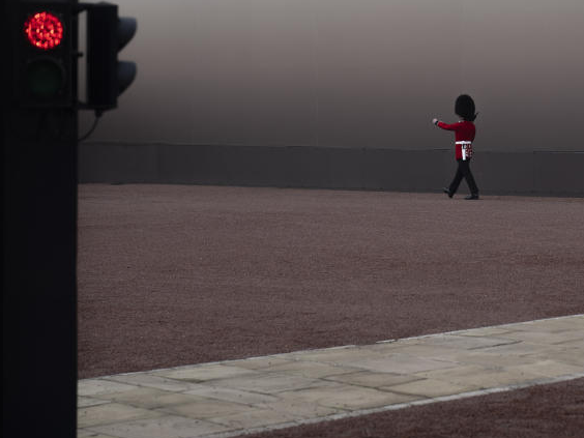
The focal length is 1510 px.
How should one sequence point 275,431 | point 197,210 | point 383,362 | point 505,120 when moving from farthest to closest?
point 505,120 → point 197,210 → point 383,362 → point 275,431

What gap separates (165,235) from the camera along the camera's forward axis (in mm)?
18384

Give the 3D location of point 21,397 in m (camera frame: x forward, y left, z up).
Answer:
(5.10, 0.91, -0.60)

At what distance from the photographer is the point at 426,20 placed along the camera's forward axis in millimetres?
29228

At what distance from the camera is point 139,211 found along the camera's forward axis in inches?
916

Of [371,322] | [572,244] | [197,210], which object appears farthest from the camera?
[197,210]

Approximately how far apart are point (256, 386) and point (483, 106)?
833 inches

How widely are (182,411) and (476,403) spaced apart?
146 centimetres

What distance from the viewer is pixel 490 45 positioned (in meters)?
28.3

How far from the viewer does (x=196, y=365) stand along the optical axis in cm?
870

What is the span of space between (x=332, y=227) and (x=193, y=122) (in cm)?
1387

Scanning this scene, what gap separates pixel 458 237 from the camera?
18.0 m

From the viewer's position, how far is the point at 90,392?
306 inches

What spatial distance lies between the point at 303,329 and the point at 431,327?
892 millimetres

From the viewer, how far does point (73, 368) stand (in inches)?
208

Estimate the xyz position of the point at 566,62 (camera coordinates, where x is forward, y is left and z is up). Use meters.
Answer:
(27.31, -4.99, 2.84)

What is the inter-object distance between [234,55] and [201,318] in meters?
21.9

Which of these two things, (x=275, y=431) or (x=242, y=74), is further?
(x=242, y=74)

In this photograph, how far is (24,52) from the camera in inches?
188

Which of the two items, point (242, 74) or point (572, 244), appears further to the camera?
point (242, 74)

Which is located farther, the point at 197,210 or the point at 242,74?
the point at 242,74

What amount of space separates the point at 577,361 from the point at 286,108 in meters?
22.9

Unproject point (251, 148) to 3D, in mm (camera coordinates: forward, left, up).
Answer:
(32023, 866, 1491)
